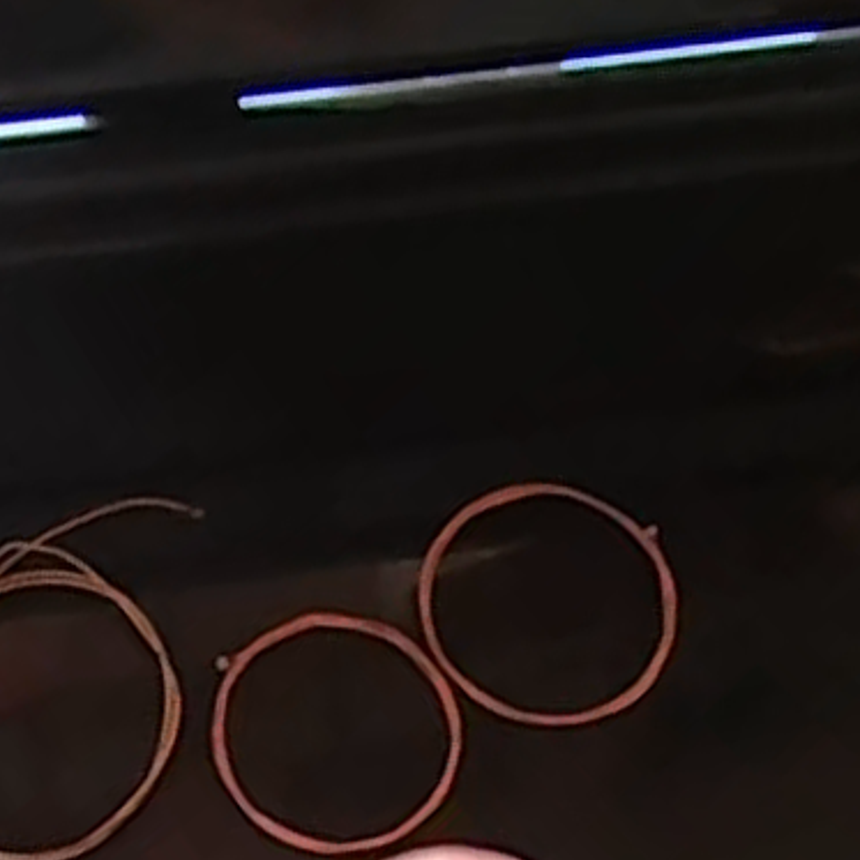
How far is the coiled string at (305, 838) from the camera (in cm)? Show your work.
Endpoints: (209, 734), (463, 734)
True size ≈ 6.7 cm
Size in the image = 463 - 209 = 254 px
Focal length ≈ 1440 px
Depth = focal length · true size / size in the image = 1440 · 6.7 / 254 = 38.0 cm
